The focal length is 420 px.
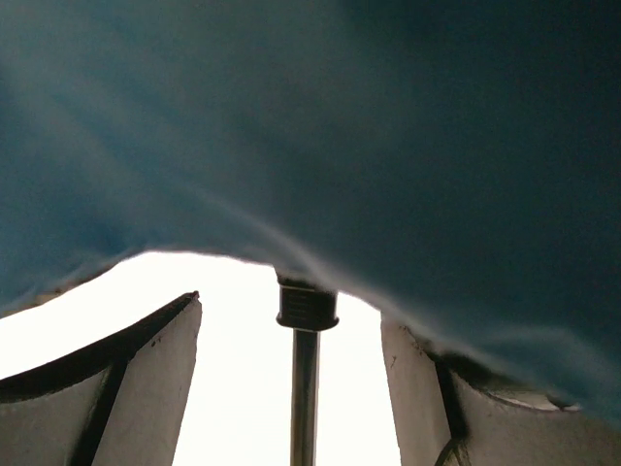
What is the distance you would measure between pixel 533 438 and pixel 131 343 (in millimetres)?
83

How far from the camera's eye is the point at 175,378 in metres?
0.116

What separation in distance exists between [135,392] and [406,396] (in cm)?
6.5

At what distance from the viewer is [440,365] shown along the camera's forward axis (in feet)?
0.285

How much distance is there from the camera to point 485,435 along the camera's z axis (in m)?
0.060

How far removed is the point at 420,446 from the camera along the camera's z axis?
9.3 centimetres

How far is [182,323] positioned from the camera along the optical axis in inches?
4.81

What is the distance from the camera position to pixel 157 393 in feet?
0.338

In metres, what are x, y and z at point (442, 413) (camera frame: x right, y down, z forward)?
(0.025, 0.034, 0.078)

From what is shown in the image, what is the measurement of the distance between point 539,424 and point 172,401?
0.314ft

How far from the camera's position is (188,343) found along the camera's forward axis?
129 millimetres

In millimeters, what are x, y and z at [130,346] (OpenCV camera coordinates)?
(-41, 26, 95)

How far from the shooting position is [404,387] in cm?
10.8

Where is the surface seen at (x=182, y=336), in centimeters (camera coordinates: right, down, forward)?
(-3.8, 3.0, 12.3)

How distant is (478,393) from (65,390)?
6.8cm

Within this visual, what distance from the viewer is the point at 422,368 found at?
0.093 meters
